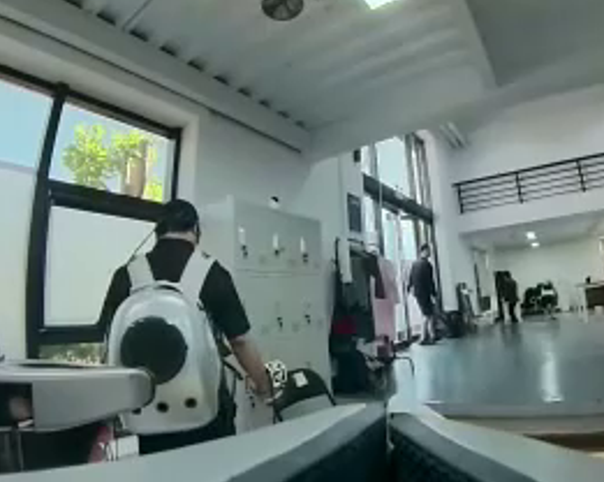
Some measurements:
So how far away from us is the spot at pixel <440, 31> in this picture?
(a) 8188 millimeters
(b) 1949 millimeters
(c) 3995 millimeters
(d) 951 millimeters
b
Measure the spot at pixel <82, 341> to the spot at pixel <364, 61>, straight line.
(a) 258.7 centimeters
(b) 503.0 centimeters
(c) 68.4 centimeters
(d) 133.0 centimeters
a
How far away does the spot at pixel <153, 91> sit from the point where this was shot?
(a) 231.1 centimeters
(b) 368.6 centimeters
a
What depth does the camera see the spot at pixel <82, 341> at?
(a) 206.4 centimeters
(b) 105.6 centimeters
a
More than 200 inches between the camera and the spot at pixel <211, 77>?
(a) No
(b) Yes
a
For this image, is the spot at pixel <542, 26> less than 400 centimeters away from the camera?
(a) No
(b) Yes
b
